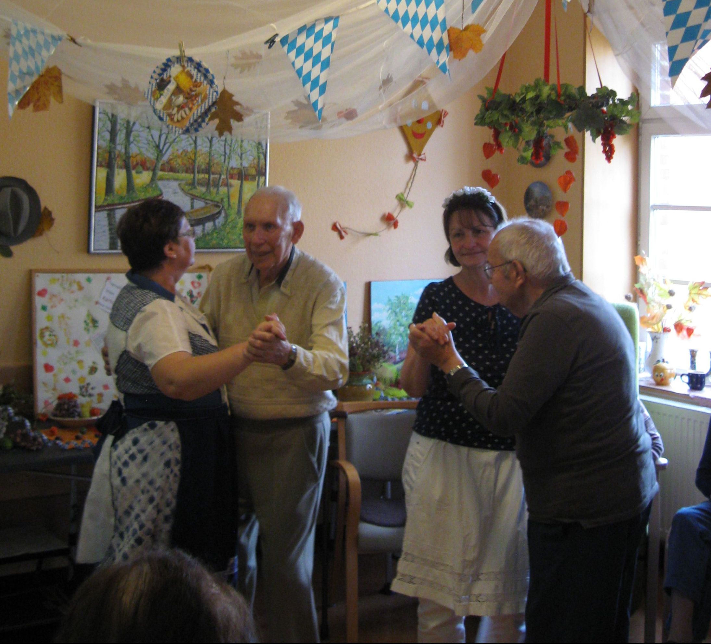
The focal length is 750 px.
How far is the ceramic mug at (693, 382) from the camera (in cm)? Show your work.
Opposite edges: (679, 376), (708, 376)
Real size ≈ 13.2 cm
Apparent size = 708 − 679 = 29 px
Depth = focal length × real size ÷ apparent size = 750 × 13.2 ÷ 29 = 341.4 cm
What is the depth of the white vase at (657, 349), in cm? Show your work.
Opposite edges: (655, 331), (651, 372)
Real size ≈ 20.4 cm
Apparent size = √((655 − 651)² + (372 − 331)²) = 41 px
Depth = focal length × real size ÷ apparent size = 750 × 20.4 ÷ 41 = 373.2 cm
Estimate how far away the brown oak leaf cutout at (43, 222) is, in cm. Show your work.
Opposite edges: (46, 206), (35, 237)
Real size ≈ 13.6 cm
Apparent size = √((46 − 35)² + (237 − 206)²) = 33 px
Depth = focal length × real size ÷ apparent size = 750 × 13.6 ÷ 33 = 309.1 cm
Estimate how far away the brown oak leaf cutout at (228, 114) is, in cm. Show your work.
Opposite edges: (241, 104), (218, 133)
Real size ≈ 11.6 cm
Apparent size = √((241 − 218)² + (133 − 104)²) = 37 px
Depth = focal length × real size ÷ apparent size = 750 × 11.6 ÷ 37 = 235.1 cm
